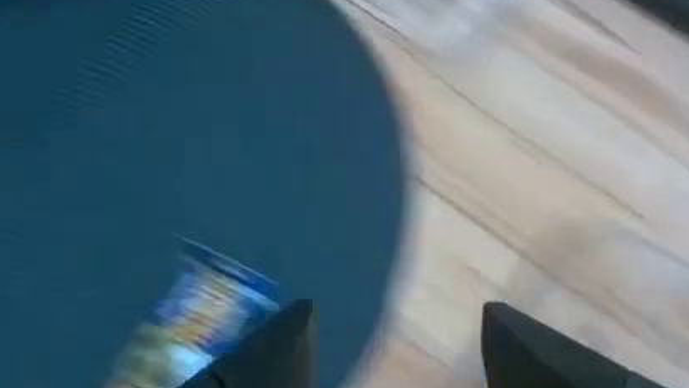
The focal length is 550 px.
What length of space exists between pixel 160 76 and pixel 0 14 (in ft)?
0.323

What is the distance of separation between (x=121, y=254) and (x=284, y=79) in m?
0.135

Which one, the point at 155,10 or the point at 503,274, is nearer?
the point at 503,274

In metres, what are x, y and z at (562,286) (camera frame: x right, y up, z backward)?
(0.113, -0.048, -0.281)

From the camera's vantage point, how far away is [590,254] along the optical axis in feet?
0.962

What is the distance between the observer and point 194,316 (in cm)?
23.9

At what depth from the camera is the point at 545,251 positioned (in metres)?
0.290

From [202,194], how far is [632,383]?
23.4cm

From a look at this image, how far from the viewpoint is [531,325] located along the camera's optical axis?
0.092 m

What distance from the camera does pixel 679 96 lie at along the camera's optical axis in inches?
14.44

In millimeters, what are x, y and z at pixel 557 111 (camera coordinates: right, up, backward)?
(133, 51, -343)

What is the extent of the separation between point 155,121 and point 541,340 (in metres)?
0.254

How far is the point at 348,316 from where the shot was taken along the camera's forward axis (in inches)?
9.99

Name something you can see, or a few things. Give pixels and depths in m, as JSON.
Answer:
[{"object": "multicoloured bar", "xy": [185, 326], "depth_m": 0.237}]

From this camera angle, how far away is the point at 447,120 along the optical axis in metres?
0.326

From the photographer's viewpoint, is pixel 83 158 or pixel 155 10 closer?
pixel 83 158

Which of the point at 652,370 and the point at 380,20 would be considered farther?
the point at 380,20

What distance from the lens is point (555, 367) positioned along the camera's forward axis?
7.5 cm
